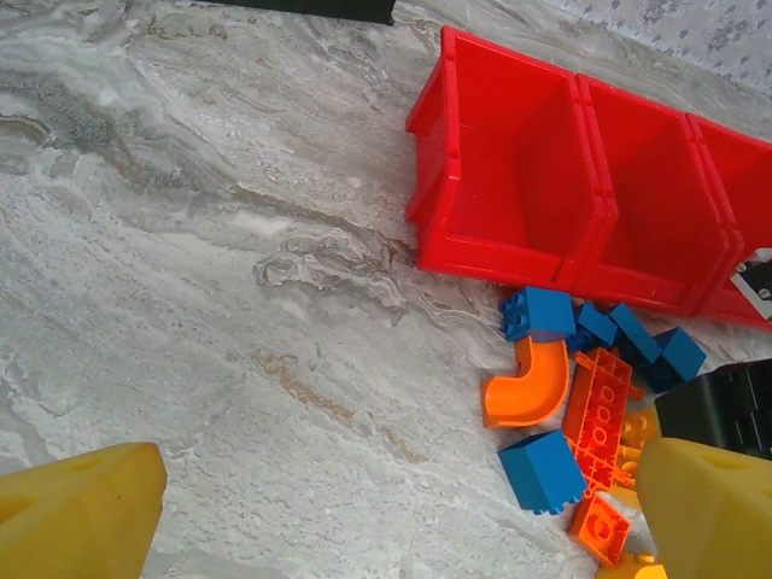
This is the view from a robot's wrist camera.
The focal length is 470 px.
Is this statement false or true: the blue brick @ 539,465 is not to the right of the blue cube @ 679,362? true
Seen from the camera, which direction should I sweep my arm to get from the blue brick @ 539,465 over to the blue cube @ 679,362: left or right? right
